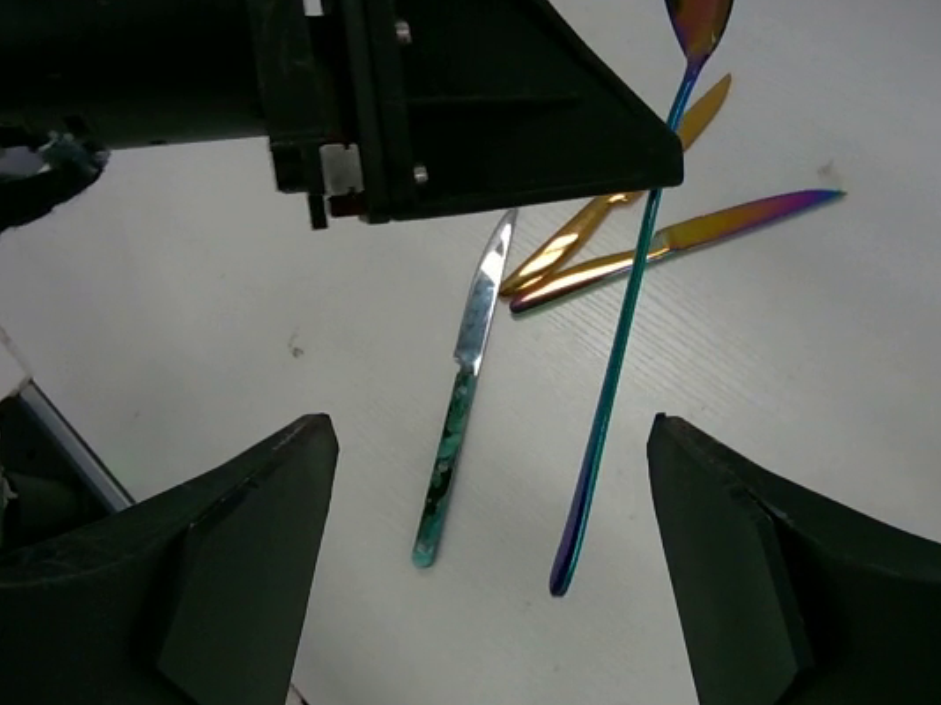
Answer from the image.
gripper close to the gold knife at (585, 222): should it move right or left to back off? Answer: Left
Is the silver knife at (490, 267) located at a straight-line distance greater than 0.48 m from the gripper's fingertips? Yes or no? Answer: No
